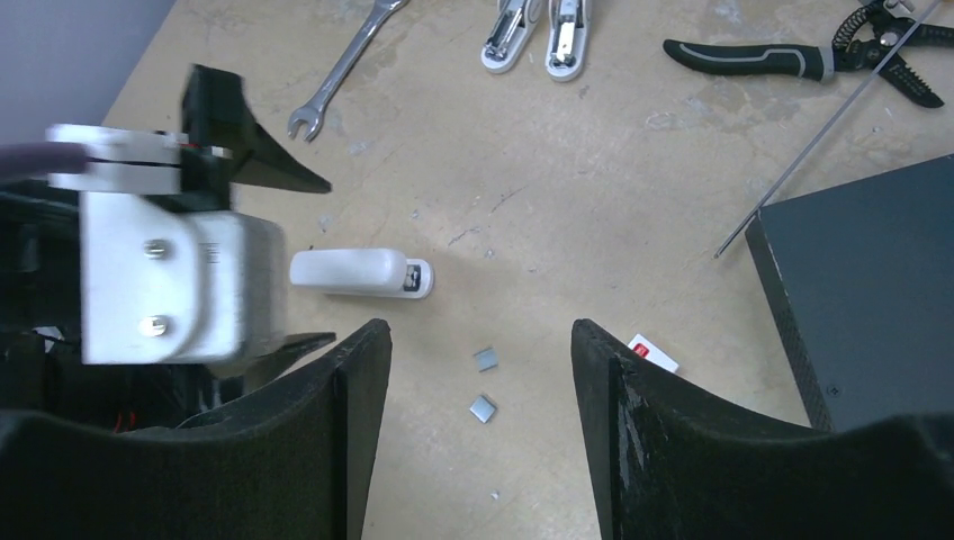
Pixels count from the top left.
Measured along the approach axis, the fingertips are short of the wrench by 11.9 inches.
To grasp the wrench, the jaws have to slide left.
